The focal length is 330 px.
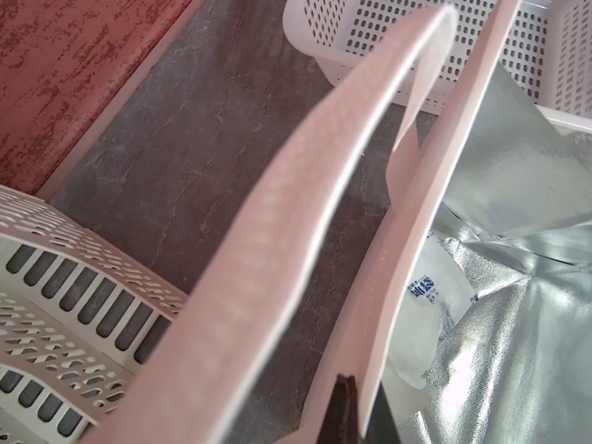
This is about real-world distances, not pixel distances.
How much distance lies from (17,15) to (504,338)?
545 millimetres

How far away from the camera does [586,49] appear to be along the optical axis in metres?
0.318

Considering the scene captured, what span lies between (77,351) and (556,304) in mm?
479

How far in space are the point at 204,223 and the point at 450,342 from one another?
0.942ft

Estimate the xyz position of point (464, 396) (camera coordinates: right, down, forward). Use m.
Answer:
(0.166, 0.161, 0.312)

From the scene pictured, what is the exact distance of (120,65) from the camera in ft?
1.489

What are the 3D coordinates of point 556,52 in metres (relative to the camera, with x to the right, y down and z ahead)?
(0.332, -0.203, 0.363)

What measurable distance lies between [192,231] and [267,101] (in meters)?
0.168

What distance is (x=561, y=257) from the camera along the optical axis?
310 mm

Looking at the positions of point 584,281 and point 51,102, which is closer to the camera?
point 584,281

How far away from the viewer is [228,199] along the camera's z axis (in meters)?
0.397

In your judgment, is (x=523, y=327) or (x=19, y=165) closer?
(x=523, y=327)

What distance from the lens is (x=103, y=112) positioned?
18.02 inches

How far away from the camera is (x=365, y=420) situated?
2.98 inches

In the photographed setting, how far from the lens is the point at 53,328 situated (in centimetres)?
37.2

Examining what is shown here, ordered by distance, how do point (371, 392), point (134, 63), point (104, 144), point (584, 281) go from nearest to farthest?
point (371, 392)
point (584, 281)
point (104, 144)
point (134, 63)

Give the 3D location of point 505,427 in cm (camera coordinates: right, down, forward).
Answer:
(20.5, 18.9, 30.4)

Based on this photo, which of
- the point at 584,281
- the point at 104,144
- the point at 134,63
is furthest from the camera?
the point at 134,63

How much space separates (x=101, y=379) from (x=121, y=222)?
0.147 meters

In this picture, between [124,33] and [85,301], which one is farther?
[124,33]

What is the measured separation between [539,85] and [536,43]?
59 mm

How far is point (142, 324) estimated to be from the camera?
0.379m

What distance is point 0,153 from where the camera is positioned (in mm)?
397
